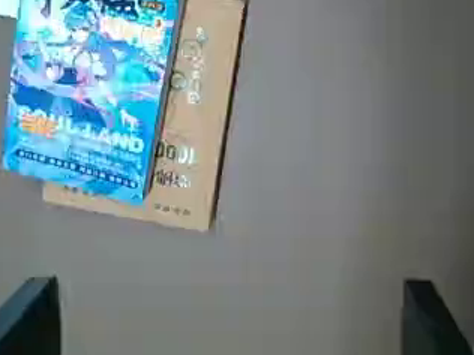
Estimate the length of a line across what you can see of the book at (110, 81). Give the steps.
Real span ≈ 14.7 cm
Opposite edges: (11, 63), (166, 92)
Span in the image = √((166 - 11)² + (92 - 63)²) = 158 px
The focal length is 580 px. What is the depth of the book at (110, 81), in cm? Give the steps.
Distance = focal length · real span / span in the image = 580 · 14.7 / 158 = 54.0 cm
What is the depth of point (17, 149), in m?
0.556
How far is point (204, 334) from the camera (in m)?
0.628
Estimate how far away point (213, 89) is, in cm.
54.8
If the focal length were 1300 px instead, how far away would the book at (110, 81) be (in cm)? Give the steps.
Distance = focal length · real span / span in the image = 1300 · 14.7 / 158 = 120.9 cm
